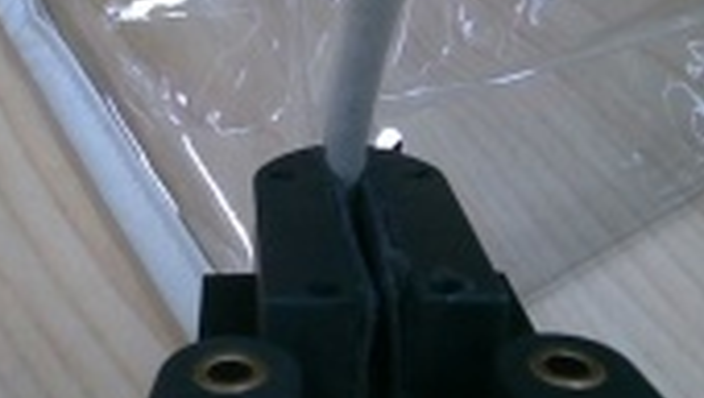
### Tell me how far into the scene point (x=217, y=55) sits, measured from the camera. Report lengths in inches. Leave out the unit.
7.9

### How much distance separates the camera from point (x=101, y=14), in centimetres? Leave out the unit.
20.5

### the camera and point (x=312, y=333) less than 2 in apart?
No.

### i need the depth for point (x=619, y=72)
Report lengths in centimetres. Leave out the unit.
21.0

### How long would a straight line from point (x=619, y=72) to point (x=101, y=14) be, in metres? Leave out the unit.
0.120

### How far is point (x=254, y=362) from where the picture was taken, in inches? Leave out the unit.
2.9

